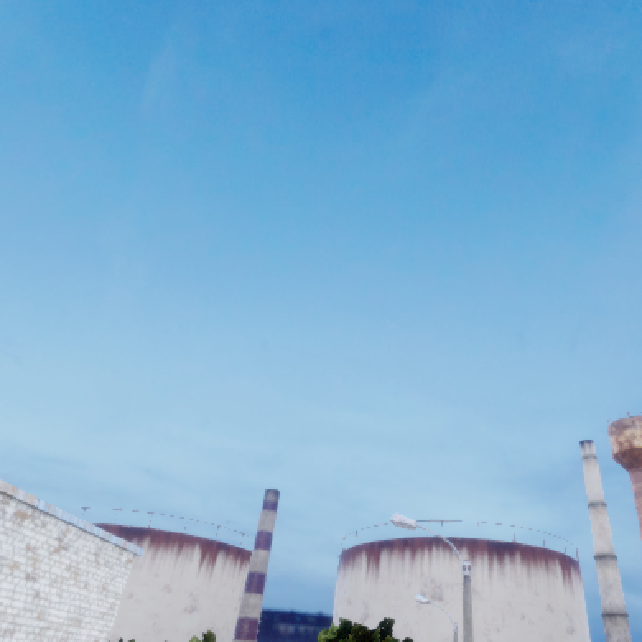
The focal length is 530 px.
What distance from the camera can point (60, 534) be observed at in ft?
85.2

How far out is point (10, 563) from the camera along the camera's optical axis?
76.5 ft

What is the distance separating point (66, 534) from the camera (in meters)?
26.4

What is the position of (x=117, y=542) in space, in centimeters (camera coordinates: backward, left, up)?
(-2963, 1015, -1161)

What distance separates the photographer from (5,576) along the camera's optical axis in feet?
75.8

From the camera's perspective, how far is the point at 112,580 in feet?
97.5

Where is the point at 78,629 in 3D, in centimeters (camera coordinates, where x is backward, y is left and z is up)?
(-2719, 1106, -1467)

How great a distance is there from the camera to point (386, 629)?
142 feet

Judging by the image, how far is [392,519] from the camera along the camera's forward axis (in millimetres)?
16918

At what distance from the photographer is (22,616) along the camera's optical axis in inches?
942

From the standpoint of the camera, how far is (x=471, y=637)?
14.7 meters

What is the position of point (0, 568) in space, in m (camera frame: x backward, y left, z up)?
(-22.86, 12.12, -9.71)
